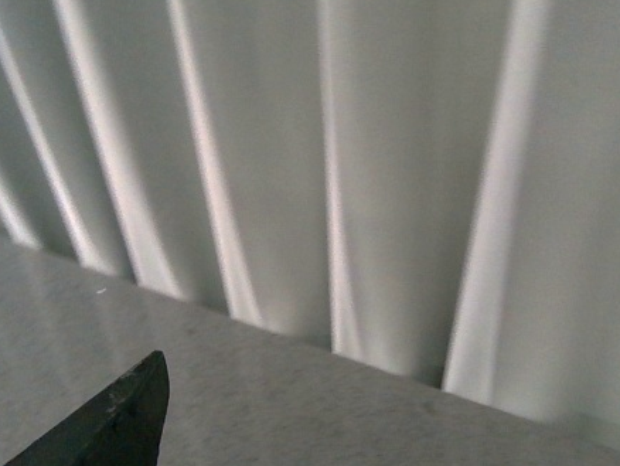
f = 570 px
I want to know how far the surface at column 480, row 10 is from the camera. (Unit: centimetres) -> ~37.7 centimetres
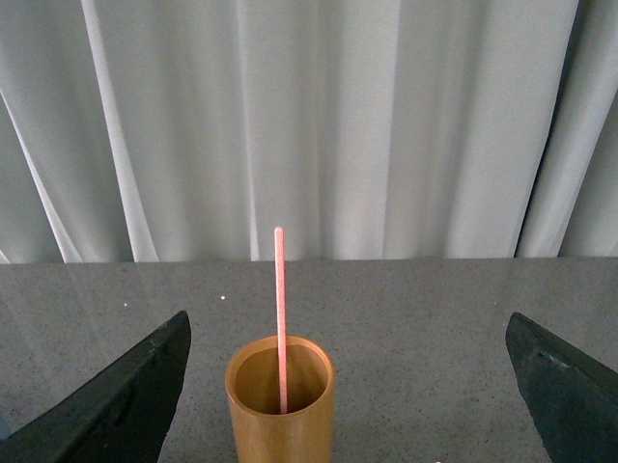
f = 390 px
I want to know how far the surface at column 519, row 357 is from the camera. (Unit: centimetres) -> ~9.5 centimetres
